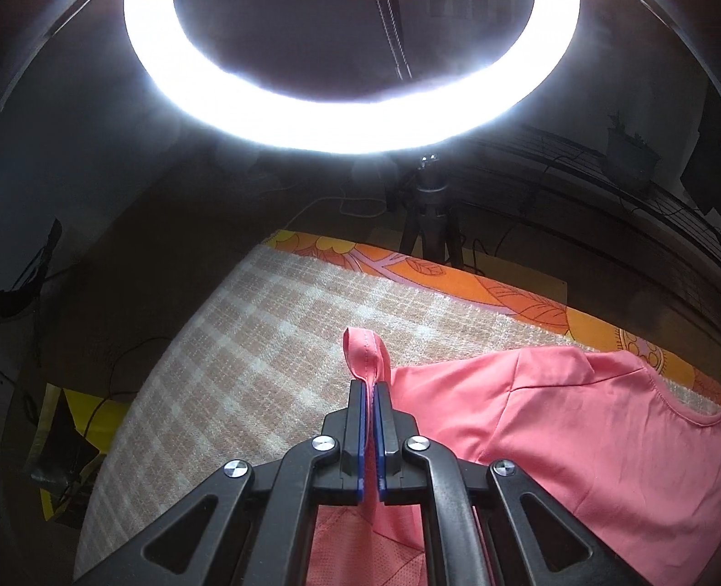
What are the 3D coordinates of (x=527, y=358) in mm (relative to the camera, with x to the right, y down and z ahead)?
(95, 35, 137)

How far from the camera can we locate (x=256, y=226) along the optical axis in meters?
0.801

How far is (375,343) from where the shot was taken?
0.128m

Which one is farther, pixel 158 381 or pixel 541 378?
pixel 158 381

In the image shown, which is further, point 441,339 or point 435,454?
point 441,339

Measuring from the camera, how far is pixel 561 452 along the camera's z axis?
10.1cm

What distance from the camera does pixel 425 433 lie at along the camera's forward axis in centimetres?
13.1

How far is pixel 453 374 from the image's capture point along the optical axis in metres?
0.148

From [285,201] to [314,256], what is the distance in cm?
69.3

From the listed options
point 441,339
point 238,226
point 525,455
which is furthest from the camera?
point 238,226

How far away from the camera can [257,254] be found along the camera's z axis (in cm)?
27.3

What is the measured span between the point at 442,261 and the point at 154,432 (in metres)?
0.287

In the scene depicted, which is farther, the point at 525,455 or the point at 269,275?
the point at 269,275

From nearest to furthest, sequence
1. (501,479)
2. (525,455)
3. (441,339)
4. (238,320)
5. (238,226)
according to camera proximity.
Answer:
(501,479) < (525,455) < (441,339) < (238,320) < (238,226)

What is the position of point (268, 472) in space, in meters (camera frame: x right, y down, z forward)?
(-0.025, 0.048, 0.062)

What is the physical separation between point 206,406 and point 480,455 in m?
0.188

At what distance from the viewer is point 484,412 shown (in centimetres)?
12.8

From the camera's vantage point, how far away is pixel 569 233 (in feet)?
2.025

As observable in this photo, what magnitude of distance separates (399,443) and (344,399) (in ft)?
0.302

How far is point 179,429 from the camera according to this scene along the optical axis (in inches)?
6.63

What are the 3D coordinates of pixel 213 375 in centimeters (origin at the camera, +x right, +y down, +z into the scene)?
(-11.6, 6.3, 19.3)

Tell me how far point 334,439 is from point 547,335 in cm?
15.8

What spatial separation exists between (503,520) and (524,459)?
8.8 cm
